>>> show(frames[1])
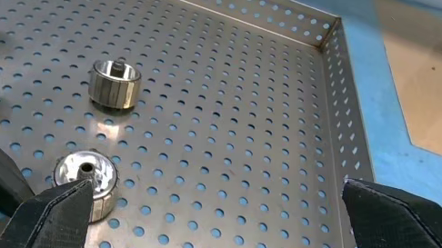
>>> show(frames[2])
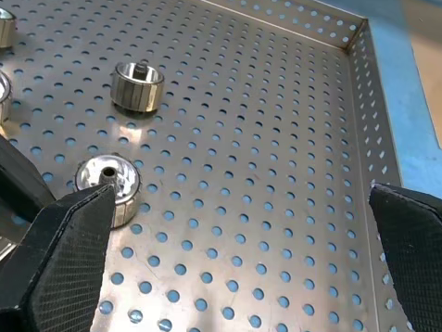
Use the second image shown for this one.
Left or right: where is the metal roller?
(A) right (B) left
(B) left
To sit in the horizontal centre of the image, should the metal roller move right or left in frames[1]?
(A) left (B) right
(B) right
